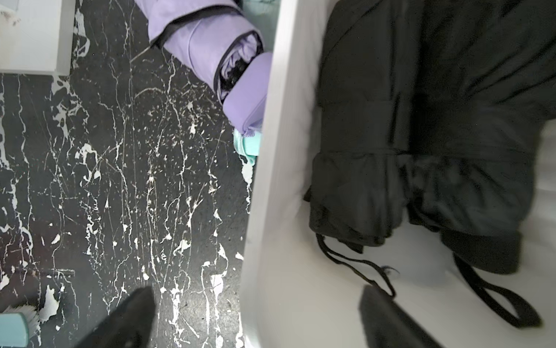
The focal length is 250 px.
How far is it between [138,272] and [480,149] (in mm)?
307

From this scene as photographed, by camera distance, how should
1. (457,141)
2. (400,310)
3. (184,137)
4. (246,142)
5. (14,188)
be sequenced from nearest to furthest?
(400,310), (457,141), (246,142), (184,137), (14,188)

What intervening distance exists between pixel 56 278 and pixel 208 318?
0.192 meters

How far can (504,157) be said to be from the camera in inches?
5.93

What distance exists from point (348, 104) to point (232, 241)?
158 mm

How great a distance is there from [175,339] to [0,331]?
21.3 cm

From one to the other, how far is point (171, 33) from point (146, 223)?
18.0cm

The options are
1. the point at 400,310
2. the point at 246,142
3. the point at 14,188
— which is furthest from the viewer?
the point at 14,188

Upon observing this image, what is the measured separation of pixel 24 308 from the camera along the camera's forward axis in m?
0.266

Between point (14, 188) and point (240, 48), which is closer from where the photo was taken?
point (240, 48)

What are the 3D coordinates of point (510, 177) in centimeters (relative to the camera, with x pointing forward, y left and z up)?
(15.1, -13.0, -0.1)

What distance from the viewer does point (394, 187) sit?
16.6 centimetres

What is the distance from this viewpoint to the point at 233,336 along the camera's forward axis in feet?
0.805

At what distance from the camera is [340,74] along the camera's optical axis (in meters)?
0.166

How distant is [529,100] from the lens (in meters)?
0.141

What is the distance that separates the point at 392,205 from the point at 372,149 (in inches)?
1.45

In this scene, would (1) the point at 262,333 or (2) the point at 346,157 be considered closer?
(1) the point at 262,333

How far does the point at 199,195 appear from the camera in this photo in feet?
0.801

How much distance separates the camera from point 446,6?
150mm

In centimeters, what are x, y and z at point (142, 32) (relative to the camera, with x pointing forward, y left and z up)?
(24.6, 14.5, 14.1)

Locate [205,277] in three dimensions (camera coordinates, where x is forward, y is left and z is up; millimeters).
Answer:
(247, 74, -95)

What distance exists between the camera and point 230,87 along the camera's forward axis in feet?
0.587

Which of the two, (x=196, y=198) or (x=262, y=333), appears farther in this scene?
(x=196, y=198)
